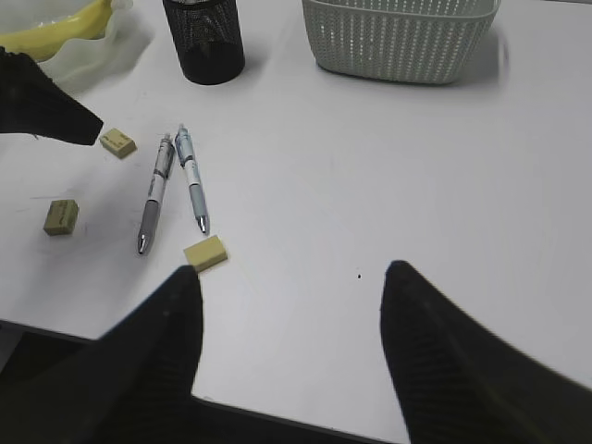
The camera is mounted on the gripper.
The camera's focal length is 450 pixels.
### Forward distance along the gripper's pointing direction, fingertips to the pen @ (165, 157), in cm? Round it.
Moving straight along its axis, the tool tip reaches the level of the pen @ (165, 157) after 32 cm.

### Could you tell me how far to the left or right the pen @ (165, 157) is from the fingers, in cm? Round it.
With respect to the gripper tips, the lateral displacement of the pen @ (165, 157) is 12 cm left.

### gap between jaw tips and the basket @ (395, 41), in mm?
Straight-line range from the fingertips to the basket @ (395, 41): 391 mm.

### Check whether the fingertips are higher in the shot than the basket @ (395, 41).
No.

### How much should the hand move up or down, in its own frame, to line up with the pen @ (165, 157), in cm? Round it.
For the arm to point straight at the pen @ (165, 157), its up/down shift in the gripper frame is 7 cm down.

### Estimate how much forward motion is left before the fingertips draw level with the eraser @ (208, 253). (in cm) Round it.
To be level with the eraser @ (208, 253), the gripper must still advance 22 cm.

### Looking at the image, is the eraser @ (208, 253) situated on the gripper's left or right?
To line up with the eraser @ (208, 253), the gripper must shift left.

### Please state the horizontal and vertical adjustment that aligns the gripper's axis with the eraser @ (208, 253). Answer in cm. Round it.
In gripper coordinates, pointing the fingers straight at the eraser @ (208, 253) calls for a shift of 6 cm left and 11 cm down.

